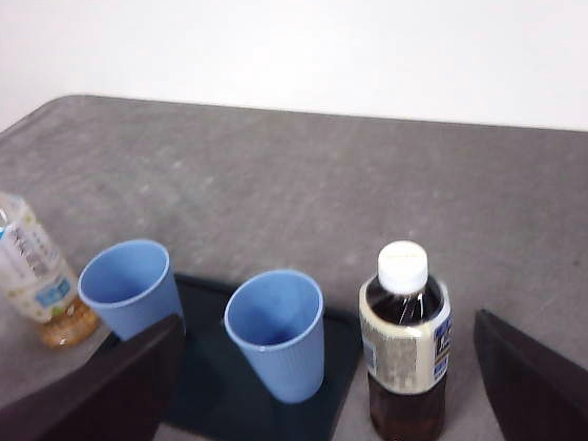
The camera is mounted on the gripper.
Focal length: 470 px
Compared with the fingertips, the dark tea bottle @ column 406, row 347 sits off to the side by 4.9 centimetres right.
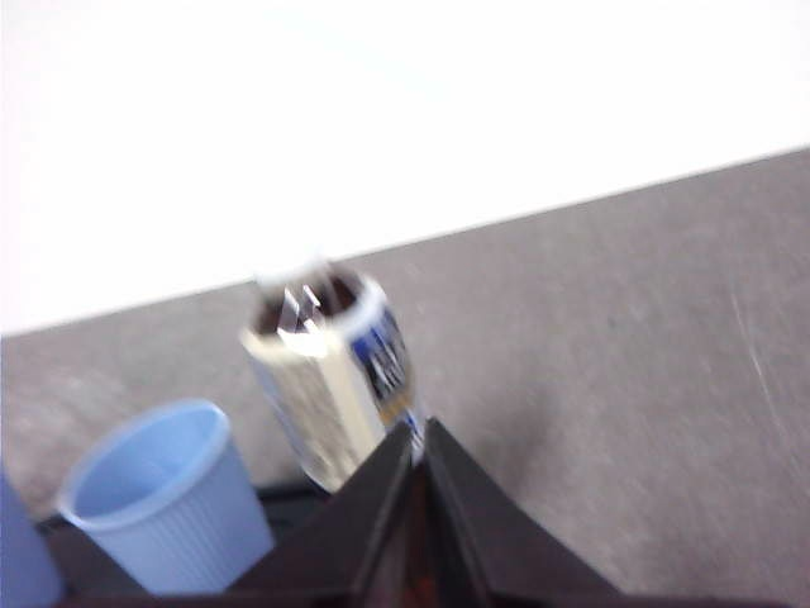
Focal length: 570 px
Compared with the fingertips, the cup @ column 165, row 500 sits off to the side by 11.3 centimetres left.
